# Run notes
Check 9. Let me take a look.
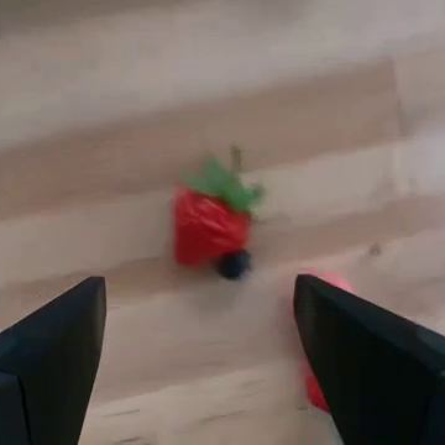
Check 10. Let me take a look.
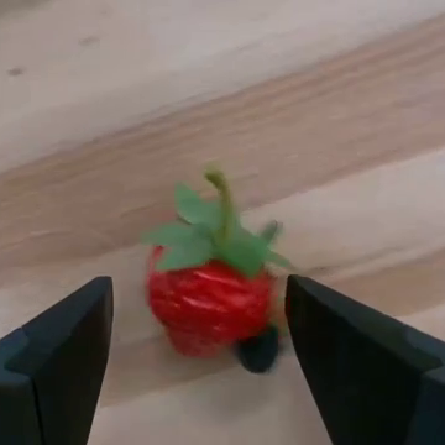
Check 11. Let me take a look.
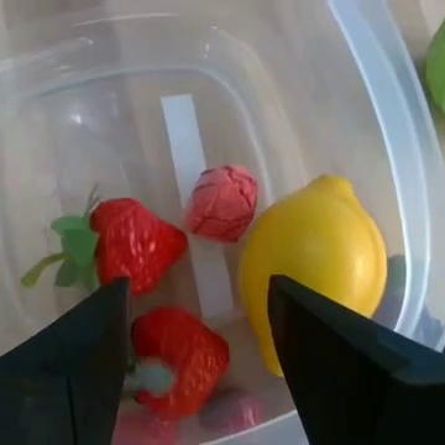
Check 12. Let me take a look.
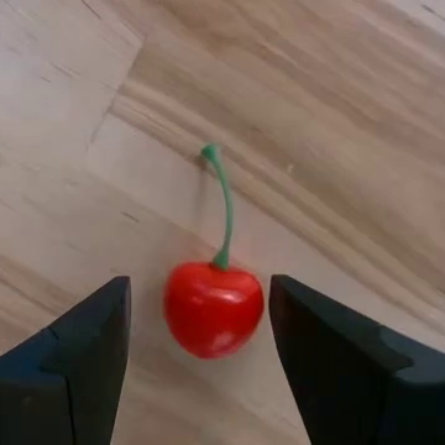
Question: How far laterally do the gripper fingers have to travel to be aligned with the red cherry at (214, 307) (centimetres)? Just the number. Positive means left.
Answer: -0.2

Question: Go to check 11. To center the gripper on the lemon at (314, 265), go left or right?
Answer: right

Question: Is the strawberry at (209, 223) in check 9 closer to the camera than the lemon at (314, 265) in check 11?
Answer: No.

